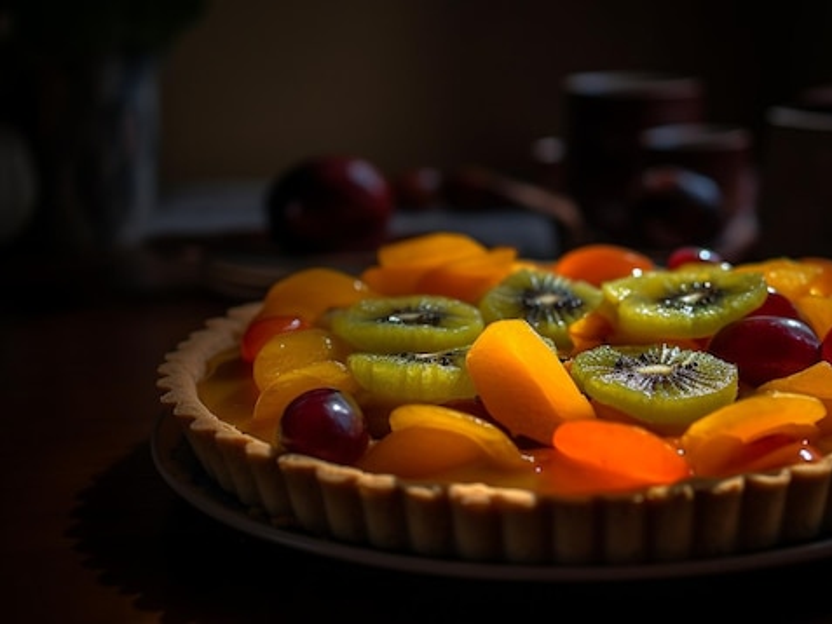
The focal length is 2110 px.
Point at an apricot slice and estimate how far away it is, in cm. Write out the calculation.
Position in the image: (440, 443)
Endpoints: (375, 443), (515, 445)
Apparent size = √((515 - 375)² + (445 - 443)²) = 140 px
Physical size ≈ 3.8 cm
Distance from the camera = focal length × physical size / apparent size = 2110 × 3.8 / 140 = 57.3 cm
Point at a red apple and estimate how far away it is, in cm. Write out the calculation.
Position in the image: (330, 206)
Endpoints: (267, 211), (391, 199)
Apparent size = √((391 - 267)² + (211 - 199)²) = 125 px
Physical size ≈ 5.6 cm
Distance from the camera = focal length × physical size / apparent size = 2110 × 5.6 / 125 = 94.5 cm
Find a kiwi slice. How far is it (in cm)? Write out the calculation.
Position in the image: (656, 382)
Endpoints: (571, 373), (736, 393)
Apparent size = √((736 - 571)² + (393 - 373)²) = 166 px
Physical size ≈ 4.8 cm
Distance from the camera = focal length × physical size / apparent size = 2110 × 4.8 / 166 = 61.0 cm
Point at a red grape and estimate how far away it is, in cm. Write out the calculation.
Position in the image: (766, 347)
Endpoints: (709, 345), (818, 347)
Apparent size = √((818 - 709)² + (347 - 345)²) = 109 px
Physical size ≈ 3.3 cm
Distance from the camera = focal length × physical size / apparent size = 2110 × 3.3 / 109 = 63.9 cm
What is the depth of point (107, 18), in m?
0.949
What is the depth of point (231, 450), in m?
0.577
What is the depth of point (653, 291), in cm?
68.6
